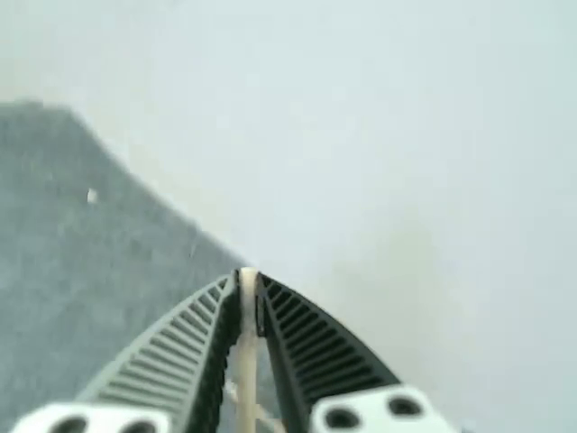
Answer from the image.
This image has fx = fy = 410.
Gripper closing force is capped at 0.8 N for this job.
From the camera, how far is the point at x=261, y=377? It's about 29.9cm away.
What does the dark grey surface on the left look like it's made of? It looks like a soft, felt-like fabric.
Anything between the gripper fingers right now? A thin, pale stick-like object
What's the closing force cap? 0.8 N
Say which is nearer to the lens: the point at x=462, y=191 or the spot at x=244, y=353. The spot at x=244, y=353, by the look of it.
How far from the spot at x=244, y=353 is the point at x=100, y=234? I'd say 25.1cm.
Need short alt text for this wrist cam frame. Ribbed gripper fingers with a thin pale stick
